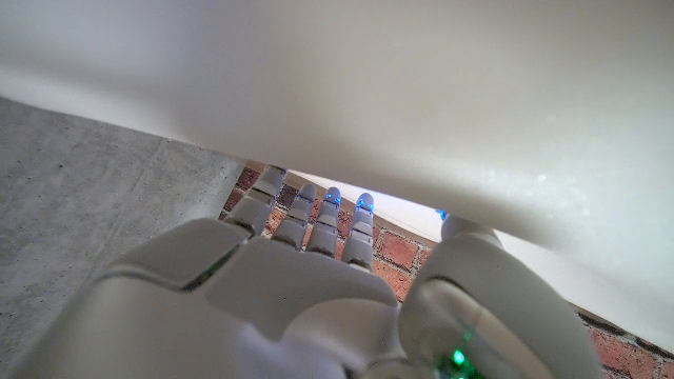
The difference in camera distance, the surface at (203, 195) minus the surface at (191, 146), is 9.4 centimeters.
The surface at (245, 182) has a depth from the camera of 65.3 centimeters.
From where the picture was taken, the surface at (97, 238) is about 45.8 centimeters away.
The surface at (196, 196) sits 64.6 centimeters from the camera.
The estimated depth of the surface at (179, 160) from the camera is 56.0 centimeters.
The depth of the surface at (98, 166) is 41.9 centimeters.
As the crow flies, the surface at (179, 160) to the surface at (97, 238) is 20.7 centimeters.
